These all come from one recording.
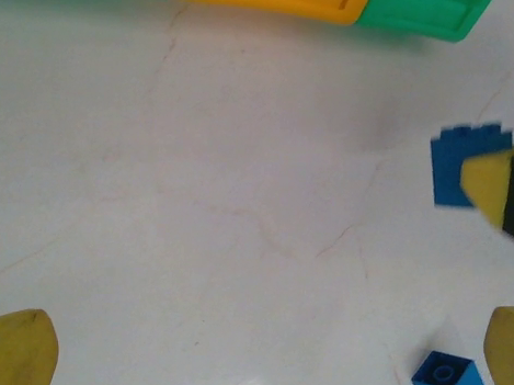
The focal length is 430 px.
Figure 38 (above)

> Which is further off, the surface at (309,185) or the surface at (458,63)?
the surface at (458,63)
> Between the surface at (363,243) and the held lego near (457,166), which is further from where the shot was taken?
the surface at (363,243)
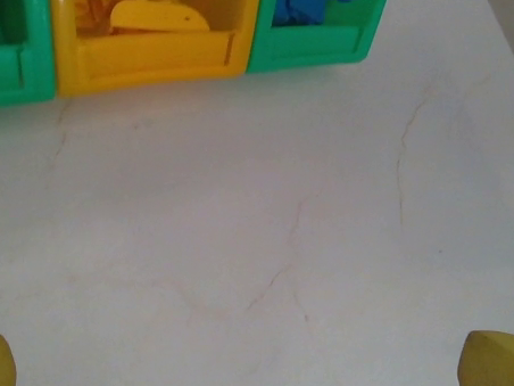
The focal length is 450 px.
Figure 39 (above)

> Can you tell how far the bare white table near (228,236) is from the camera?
28cm
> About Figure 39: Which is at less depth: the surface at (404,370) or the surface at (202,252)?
the surface at (202,252)
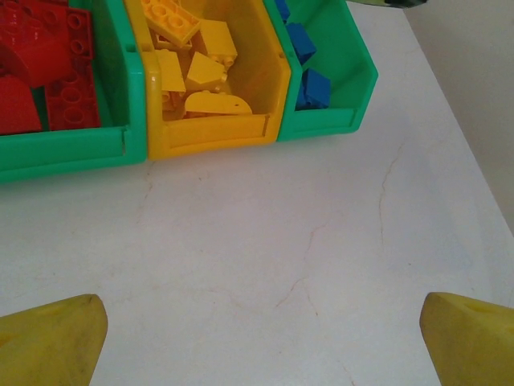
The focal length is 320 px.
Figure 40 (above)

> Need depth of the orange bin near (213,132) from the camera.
25cm
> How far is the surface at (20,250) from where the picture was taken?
20cm
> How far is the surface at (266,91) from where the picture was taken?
28cm
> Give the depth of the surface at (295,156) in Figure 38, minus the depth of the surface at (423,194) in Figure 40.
-17cm
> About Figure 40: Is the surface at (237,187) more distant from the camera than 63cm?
no
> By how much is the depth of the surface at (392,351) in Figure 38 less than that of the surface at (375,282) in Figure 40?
5cm
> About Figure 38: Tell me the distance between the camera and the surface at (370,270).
29cm
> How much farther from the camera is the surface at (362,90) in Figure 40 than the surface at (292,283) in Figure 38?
8cm
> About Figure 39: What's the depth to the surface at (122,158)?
26cm
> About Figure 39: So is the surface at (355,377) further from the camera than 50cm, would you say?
no
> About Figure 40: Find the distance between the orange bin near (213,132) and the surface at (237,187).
6cm
